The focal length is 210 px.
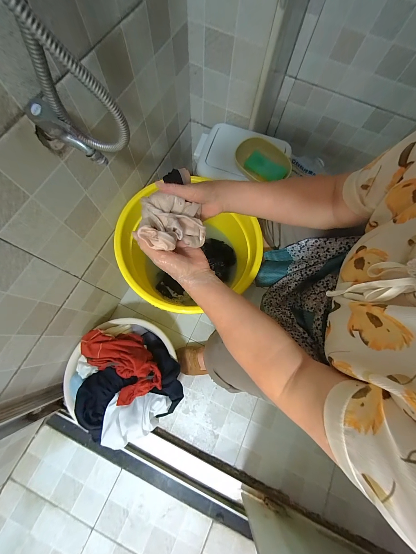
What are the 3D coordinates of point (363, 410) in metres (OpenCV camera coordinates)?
(0.134, 0.116, 0.180)

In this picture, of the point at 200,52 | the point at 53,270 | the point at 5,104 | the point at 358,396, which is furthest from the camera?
the point at 200,52

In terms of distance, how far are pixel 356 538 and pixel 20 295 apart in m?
1.061

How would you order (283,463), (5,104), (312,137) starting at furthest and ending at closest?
(312,137) → (283,463) → (5,104)

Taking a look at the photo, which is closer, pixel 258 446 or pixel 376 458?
pixel 376 458

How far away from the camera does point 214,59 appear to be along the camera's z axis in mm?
526

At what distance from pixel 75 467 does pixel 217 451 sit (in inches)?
16.98

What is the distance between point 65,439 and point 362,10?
1543 millimetres

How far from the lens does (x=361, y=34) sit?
25.10 inches

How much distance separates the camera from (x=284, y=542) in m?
0.512

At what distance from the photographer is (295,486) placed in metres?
0.660

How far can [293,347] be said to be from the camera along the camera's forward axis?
0.288 m

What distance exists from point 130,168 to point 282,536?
0.995m

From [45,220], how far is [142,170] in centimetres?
29.5

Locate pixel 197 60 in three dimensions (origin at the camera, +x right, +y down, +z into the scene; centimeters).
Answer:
(-2.6, -55.7, 53.5)

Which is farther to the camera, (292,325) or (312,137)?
(312,137)

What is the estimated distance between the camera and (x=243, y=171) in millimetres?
559

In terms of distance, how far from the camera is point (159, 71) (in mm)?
463

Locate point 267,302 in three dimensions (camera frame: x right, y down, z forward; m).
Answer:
(0.148, 0.063, 0.518)

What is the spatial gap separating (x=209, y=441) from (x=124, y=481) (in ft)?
0.881

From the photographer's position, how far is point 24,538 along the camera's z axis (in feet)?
1.883

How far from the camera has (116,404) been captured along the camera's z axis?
0.537m

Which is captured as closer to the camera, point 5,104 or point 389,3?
point 5,104
